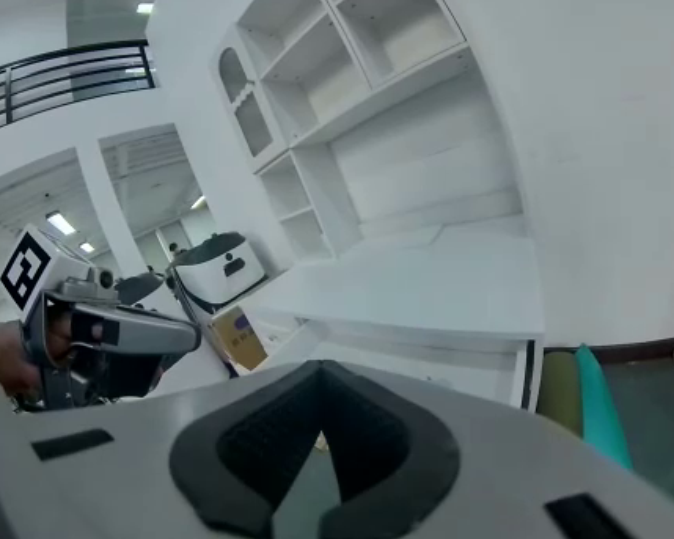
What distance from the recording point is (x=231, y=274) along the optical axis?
1.48 meters

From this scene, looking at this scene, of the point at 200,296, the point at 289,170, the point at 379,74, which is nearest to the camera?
the point at 379,74

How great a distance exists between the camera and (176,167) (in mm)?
3091

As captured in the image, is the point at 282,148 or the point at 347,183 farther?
the point at 347,183

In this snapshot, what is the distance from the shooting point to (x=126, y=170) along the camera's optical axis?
2279 millimetres

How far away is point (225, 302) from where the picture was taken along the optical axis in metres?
1.43

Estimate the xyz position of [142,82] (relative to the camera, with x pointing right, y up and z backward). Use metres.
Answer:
(-2.134, 2.012, -1.650)

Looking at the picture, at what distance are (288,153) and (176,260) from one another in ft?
3.82

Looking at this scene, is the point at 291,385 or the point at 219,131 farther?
the point at 219,131

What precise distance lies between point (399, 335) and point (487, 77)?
66.1 cm

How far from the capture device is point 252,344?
1.25 m

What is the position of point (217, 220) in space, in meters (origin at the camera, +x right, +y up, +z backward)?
(-1.150, 0.456, -2.092)

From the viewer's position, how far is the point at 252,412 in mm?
64

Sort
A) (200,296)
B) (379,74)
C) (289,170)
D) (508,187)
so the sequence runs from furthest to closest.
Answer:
1. (200,296)
2. (289,170)
3. (508,187)
4. (379,74)

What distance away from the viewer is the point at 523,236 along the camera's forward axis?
21.70 inches

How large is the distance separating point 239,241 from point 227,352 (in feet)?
2.51

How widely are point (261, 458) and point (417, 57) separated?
3.294ft

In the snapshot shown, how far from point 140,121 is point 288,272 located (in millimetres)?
2186

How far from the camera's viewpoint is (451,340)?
19.49 inches

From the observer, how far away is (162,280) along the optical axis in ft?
3.84

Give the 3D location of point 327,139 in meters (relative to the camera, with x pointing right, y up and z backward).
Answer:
(-0.036, 0.564, -0.936)

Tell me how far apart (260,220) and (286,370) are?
66.02 inches
